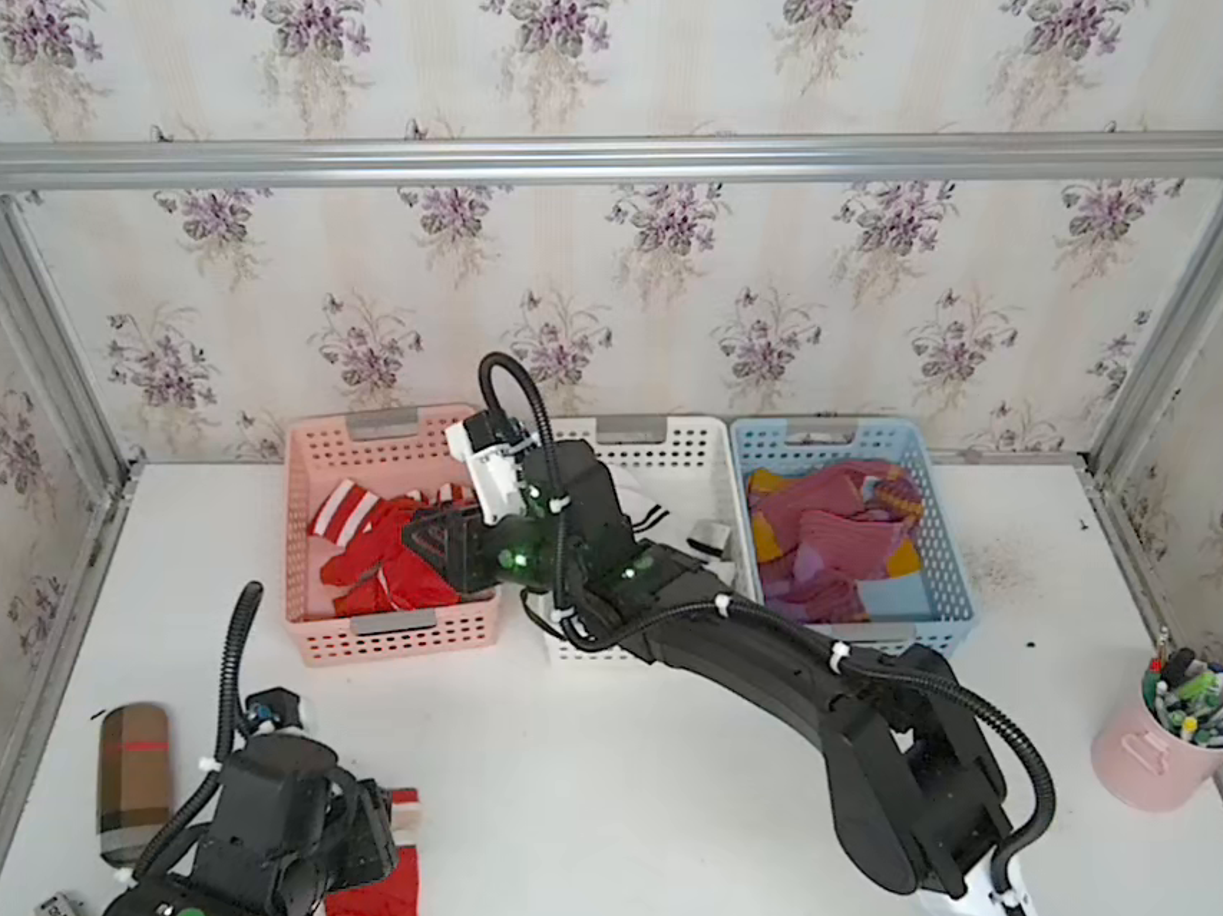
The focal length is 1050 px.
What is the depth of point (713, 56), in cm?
93.1
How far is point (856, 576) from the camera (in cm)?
107.6
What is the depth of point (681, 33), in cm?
91.5
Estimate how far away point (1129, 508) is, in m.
1.237
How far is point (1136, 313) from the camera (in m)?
1.122
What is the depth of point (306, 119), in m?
0.958
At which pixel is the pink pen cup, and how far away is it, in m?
(1160, 750), 0.877 m
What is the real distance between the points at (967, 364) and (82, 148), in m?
0.926
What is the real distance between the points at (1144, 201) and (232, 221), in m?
0.896
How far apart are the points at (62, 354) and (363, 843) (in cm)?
68.6
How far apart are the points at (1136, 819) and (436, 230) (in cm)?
86.1
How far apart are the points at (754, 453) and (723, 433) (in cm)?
5.0
